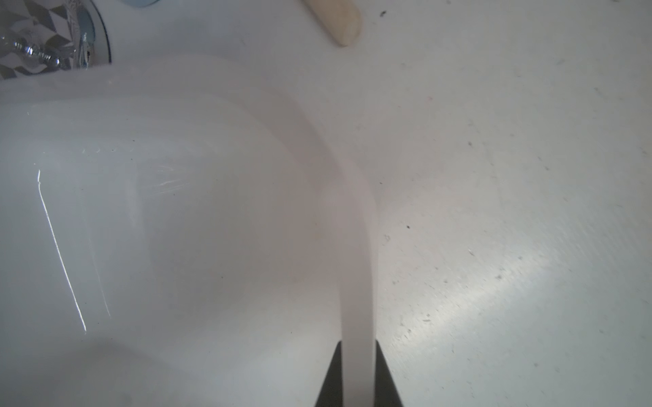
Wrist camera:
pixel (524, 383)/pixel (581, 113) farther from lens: Pixel (524, 383)
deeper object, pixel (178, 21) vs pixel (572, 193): Pixel (178, 21)
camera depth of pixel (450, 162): 17.5 cm
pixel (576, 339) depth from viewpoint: 16.7 cm
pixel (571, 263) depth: 16.4 cm
